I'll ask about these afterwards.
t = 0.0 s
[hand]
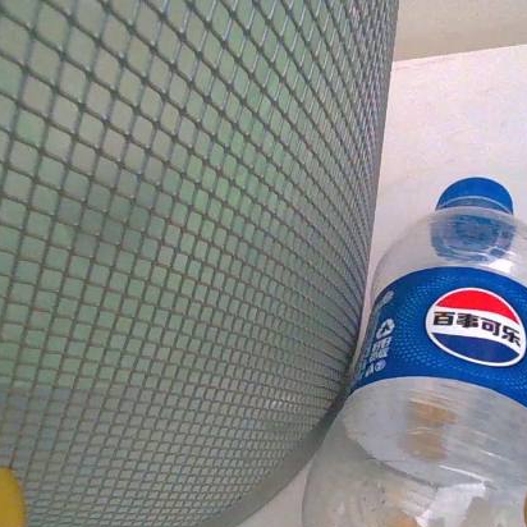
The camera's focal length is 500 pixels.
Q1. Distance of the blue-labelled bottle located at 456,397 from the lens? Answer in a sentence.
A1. The blue-labelled bottle located at 456,397 is at a depth of 12.0 cm.

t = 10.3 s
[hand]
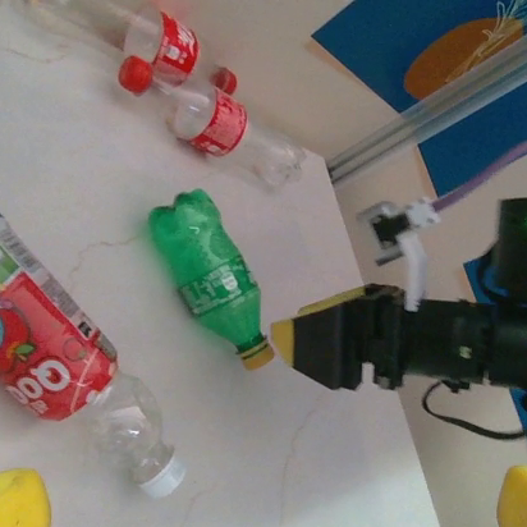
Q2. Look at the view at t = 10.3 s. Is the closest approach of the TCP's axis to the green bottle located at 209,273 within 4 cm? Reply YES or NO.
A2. NO

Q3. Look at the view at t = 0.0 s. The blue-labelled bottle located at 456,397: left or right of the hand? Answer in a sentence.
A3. The lateral correction needed for the blue-labelled bottle located at 456,397 is to the right.

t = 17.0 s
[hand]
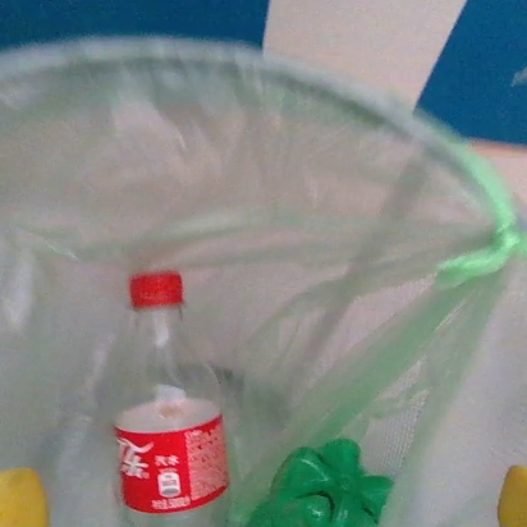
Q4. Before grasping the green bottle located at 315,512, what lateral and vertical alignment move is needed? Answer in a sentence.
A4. Aiming the tool tip at the green bottle located at 315,512 without moving forward requires 2.2 cm to the right and 11.6 cm down.

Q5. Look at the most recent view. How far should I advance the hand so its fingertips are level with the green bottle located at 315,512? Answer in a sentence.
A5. The forward distance from the fingertips along the approach axis to the green bottle located at 315,512 is 10.0 cm.

